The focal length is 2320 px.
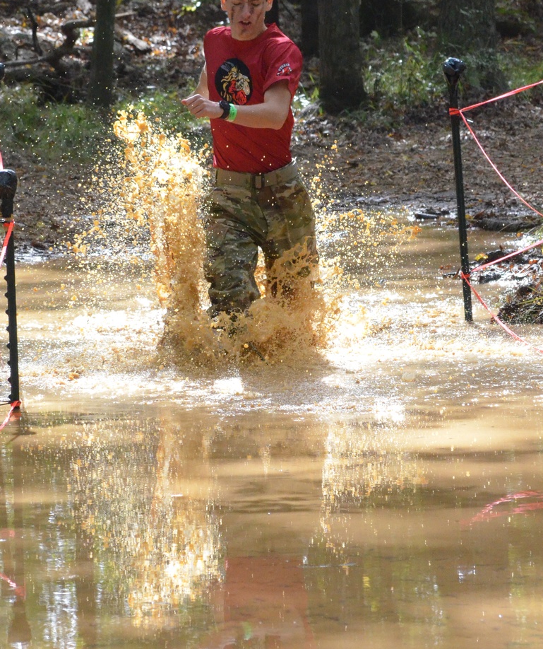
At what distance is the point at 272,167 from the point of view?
12.8m

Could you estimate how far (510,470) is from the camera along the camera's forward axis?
8636 mm

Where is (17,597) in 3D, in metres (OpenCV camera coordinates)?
(-0.71, 0.76, 6.43)

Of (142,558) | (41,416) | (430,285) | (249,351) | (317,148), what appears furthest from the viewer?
(317,148)

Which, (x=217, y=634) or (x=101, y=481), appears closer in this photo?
(x=217, y=634)

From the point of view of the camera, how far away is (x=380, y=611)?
6.10 metres

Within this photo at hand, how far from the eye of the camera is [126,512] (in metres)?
7.87

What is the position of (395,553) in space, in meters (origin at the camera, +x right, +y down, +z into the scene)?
(0.37, 0.69, 6.95)

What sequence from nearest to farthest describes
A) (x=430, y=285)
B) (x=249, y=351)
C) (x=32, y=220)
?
1. (x=249, y=351)
2. (x=430, y=285)
3. (x=32, y=220)

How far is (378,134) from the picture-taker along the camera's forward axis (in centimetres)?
3426

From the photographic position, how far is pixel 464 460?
8948 mm

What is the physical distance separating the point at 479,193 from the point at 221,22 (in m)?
21.2

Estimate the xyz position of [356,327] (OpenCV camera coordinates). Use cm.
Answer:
(54, 2, 1452)

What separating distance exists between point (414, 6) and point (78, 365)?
117 feet

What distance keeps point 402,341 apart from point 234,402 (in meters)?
2.88

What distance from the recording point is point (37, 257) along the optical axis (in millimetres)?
21898

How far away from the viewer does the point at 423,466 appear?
348 inches

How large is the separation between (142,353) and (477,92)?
78.9ft

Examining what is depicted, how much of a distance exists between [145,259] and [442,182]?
8.26 metres

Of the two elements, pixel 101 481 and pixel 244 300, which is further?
pixel 244 300

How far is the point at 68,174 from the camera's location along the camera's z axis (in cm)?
2862

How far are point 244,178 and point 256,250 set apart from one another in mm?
464

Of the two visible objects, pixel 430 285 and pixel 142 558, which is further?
pixel 430 285
